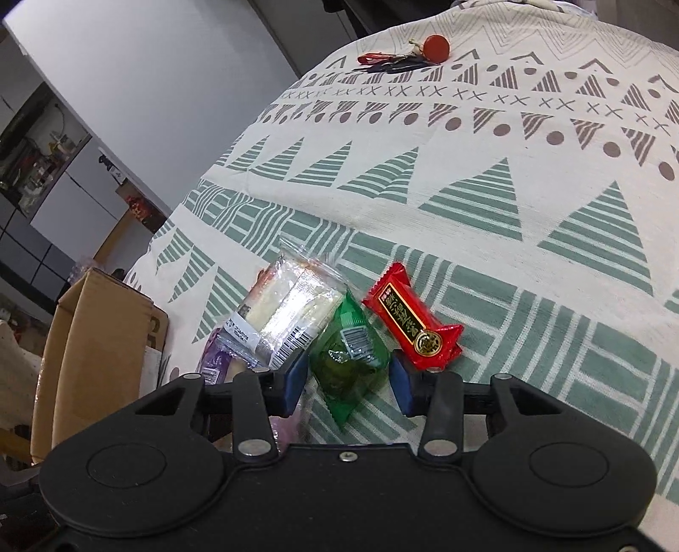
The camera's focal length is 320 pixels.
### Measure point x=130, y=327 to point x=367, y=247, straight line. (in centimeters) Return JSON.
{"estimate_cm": 21.2}

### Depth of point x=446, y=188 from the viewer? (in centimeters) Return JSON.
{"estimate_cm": 20.4}

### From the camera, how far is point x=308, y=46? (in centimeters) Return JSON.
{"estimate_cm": 114.8}

